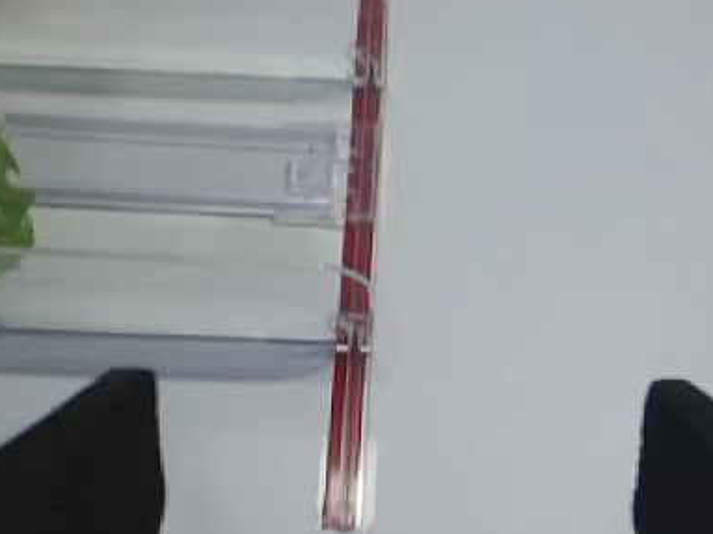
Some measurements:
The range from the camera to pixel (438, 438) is 0.287 meters.
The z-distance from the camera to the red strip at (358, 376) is 0.295 meters.
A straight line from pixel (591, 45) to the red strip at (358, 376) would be 0.166 meters long.
